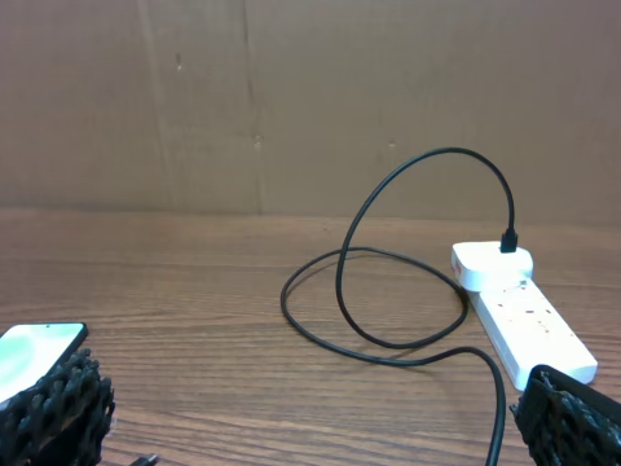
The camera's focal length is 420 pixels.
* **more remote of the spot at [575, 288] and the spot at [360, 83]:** The spot at [360, 83].
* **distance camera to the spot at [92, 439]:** 8.7cm.
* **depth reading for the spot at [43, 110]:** 63.5cm.
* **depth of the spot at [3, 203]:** 72.1cm.
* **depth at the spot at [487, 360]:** 32.1cm.
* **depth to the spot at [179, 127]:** 61.4cm.
